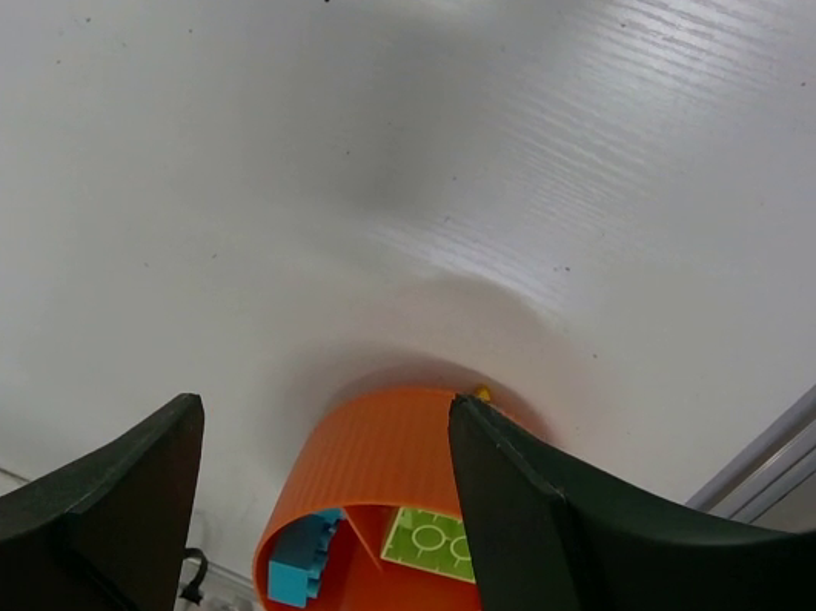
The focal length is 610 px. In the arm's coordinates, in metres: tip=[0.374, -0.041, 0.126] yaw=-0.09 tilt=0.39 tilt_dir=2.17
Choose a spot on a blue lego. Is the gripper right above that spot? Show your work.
Blue lego: pixel (298, 558)
Spot straight below the gripper: (408, 201)
Gap right in the image ≈ -0.030 m
Gap up in the image ≈ -0.147 m
Image right, in the arm's axes = (cos(yaw), sin(yaw)) = (cos(-0.09), sin(-0.09)) = (0.996, -0.090)
Image up, in the arm's axes = (-sin(yaw), cos(yaw)) = (0.090, 0.996)
Move = gap right × image right + gap up × image up = -0.030 × (0.996, -0.090) + (-0.147) × (0.090, 0.996) = (-0.043, -0.144) m
Target = tip + move = (0.374, -0.041) + (-0.043, -0.144) = (0.331, -0.185) m
Length of the move = √((-0.043)² + (-0.144)²) = 0.150 m
Lined up (within 0.02 m)? 0.150 ≥ 0.02, so no
